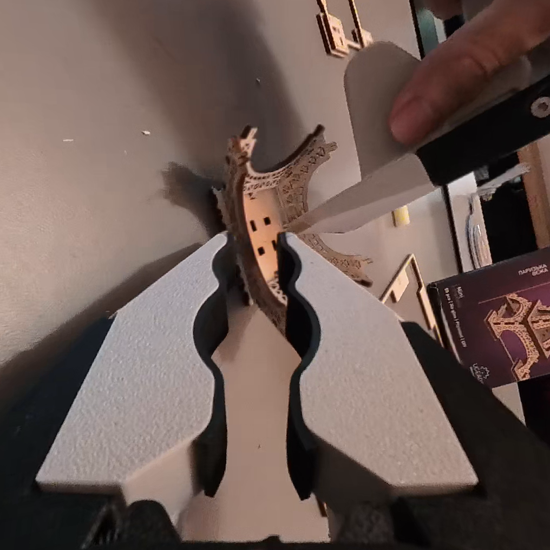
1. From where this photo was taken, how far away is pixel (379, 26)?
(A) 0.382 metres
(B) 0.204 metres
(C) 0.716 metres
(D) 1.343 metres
A
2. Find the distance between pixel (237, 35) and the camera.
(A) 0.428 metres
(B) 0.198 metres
B
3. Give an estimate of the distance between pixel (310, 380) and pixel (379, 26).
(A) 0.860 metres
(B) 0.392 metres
B
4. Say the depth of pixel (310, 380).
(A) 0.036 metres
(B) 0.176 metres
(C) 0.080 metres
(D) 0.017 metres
C
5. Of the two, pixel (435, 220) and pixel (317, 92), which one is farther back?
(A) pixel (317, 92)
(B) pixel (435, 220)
B
